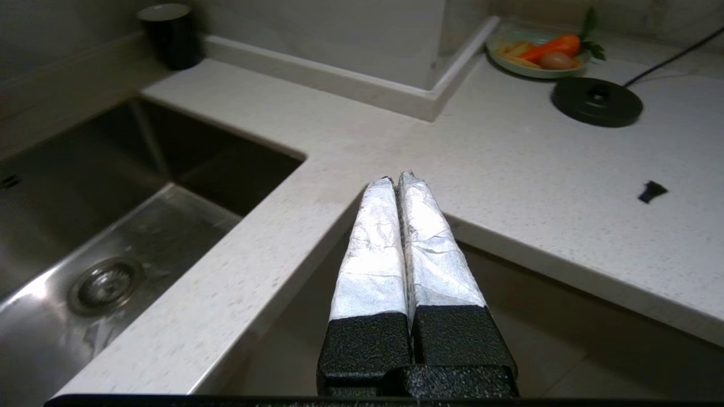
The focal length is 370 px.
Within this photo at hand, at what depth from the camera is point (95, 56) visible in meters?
0.550

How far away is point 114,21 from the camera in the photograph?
54.6 centimetres

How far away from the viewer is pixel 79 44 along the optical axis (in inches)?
20.81

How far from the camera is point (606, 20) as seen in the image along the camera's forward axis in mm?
665

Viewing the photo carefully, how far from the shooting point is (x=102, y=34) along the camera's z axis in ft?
1.779

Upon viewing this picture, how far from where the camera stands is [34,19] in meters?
0.478

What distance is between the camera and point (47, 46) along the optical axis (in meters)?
0.498
